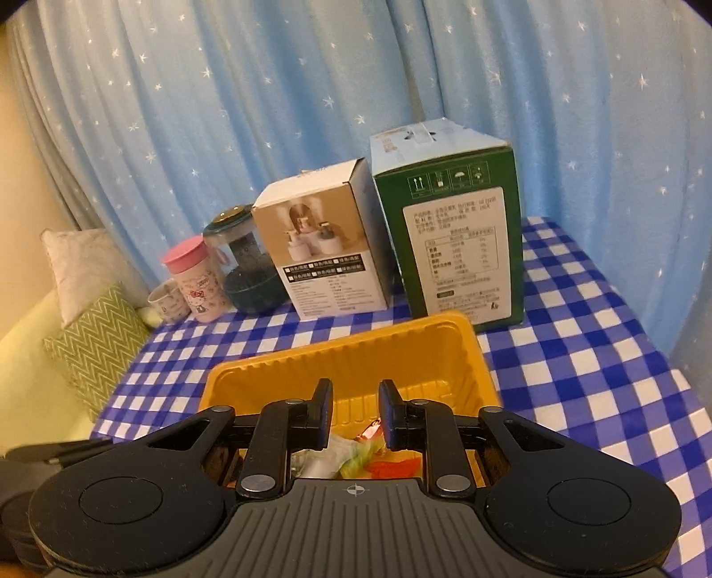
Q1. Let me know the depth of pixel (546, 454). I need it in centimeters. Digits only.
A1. 6.0

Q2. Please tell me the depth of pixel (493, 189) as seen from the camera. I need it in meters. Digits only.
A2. 0.262

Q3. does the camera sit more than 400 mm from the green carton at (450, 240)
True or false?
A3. False

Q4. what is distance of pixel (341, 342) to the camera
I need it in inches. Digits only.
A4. 12.3

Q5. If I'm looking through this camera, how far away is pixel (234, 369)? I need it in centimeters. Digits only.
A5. 33.1

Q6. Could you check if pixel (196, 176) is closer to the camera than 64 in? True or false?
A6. True

